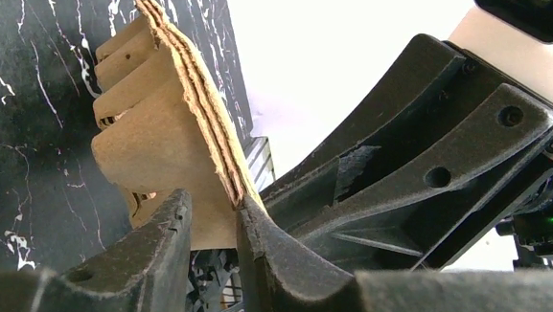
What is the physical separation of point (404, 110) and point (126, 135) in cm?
11.7

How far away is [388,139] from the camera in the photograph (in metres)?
0.191

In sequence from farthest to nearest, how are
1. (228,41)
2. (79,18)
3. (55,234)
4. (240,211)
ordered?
(228,41) > (79,18) > (55,234) > (240,211)

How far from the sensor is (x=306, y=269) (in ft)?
0.271

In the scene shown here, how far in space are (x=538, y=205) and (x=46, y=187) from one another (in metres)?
0.281

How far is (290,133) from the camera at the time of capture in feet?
2.381

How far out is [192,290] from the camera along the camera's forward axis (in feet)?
1.296

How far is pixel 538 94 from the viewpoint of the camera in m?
0.179

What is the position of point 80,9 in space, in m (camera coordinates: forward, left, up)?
(0.269, 0.135, 0.102)

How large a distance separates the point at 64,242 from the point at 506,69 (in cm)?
24.0

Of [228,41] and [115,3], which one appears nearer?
[115,3]

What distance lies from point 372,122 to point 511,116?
5.0 cm

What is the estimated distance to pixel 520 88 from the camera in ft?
0.578

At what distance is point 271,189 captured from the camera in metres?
0.176

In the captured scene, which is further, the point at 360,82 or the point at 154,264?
the point at 360,82

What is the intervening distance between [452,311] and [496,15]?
19.0 centimetres

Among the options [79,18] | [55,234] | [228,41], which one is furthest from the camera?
[228,41]

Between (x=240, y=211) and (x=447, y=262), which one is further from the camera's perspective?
(x=447, y=262)

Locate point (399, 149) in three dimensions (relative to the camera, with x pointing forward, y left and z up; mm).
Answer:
(197, -55, 3)

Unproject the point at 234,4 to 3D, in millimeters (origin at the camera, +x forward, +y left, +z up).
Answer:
(655, 68, 242)

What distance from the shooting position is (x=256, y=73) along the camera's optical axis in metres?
0.690

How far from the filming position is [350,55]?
66.2 cm
